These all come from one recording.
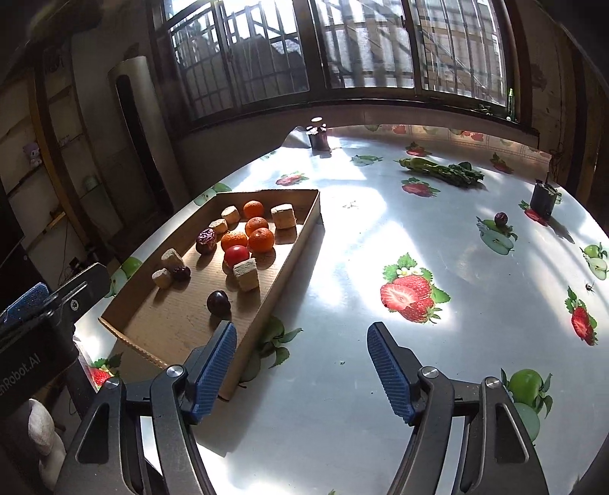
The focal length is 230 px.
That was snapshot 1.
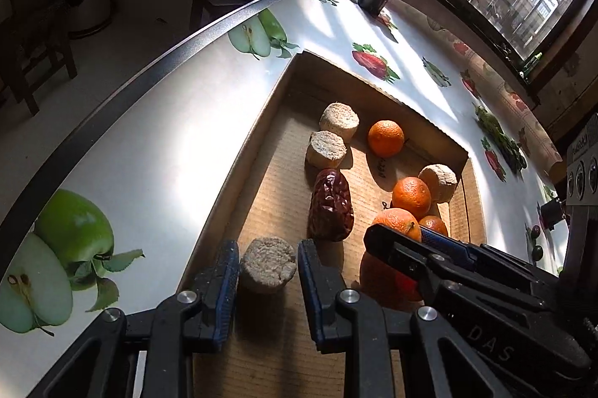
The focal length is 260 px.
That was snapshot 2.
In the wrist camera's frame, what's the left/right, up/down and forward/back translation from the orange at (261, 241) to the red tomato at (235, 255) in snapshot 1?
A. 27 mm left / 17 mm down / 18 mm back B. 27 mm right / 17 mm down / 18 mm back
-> A.
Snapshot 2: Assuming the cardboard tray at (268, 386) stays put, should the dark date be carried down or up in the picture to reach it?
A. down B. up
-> A.
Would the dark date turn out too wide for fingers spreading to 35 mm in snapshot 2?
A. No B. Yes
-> A.
